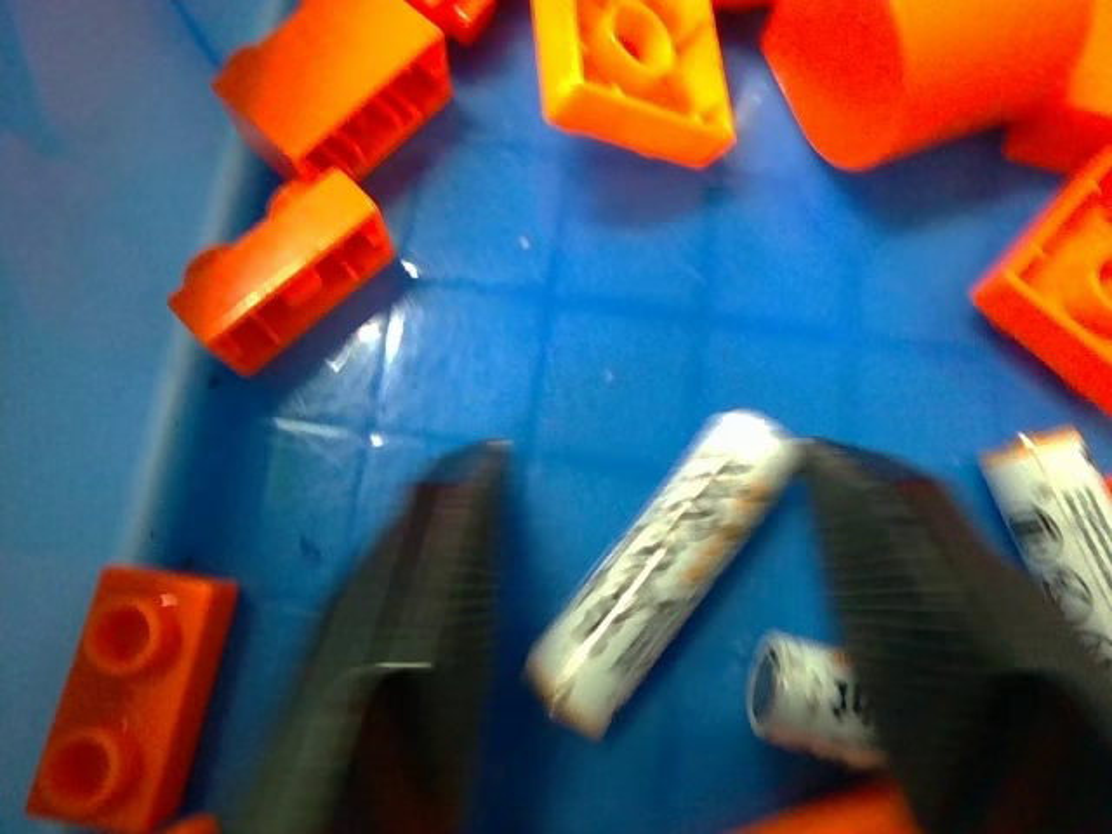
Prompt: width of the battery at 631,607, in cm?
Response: 1.4 centimeters

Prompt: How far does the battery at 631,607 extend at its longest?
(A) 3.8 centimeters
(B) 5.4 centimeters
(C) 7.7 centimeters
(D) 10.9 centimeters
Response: B

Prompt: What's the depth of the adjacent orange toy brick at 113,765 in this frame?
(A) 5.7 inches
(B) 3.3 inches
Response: B

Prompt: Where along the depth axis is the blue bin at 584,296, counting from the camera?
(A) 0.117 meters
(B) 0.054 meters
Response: A

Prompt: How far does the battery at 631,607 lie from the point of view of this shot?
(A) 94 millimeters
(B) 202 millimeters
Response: A

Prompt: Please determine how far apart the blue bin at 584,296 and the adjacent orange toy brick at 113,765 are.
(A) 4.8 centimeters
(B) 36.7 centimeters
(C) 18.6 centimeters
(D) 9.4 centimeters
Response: D

